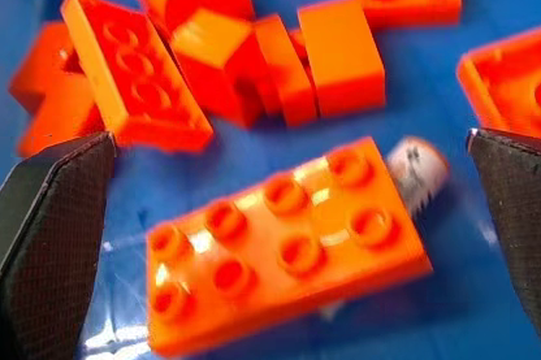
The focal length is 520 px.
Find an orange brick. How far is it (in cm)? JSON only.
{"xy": [324, 233], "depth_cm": 11.3}
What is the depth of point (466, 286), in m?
0.11
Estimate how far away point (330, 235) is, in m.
0.11
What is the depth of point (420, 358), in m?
0.11
